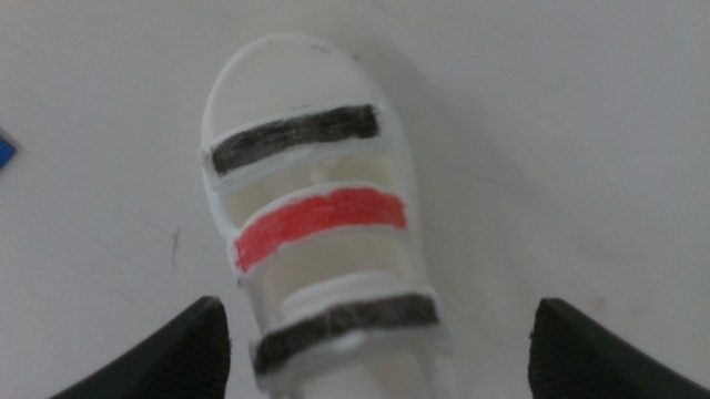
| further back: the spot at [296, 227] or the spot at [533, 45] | The spot at [533, 45] |
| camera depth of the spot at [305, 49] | 154 mm |
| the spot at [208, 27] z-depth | 159 mm |
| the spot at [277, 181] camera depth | 135 mm |
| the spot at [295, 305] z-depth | 121 mm |
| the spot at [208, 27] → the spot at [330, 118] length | 56 mm |
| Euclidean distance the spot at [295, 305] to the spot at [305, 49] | 79 mm |
